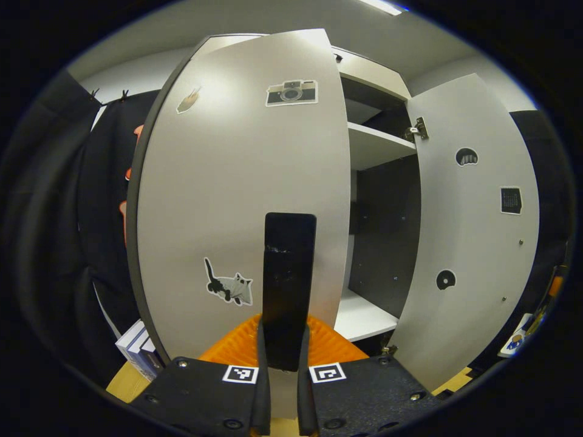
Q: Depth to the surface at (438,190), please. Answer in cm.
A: 31cm
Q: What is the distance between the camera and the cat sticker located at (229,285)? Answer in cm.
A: 17cm
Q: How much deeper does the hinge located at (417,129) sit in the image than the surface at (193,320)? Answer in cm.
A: 15cm
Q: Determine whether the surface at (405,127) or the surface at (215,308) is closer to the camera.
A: the surface at (215,308)
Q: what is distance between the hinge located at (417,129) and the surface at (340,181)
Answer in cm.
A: 37cm
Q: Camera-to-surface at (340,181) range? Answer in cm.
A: 16cm
